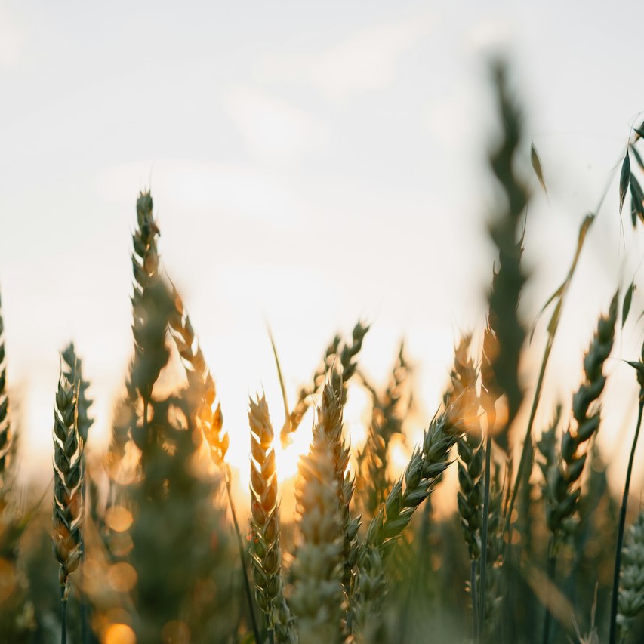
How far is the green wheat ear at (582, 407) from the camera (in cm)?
48.4
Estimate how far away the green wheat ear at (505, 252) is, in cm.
52.7
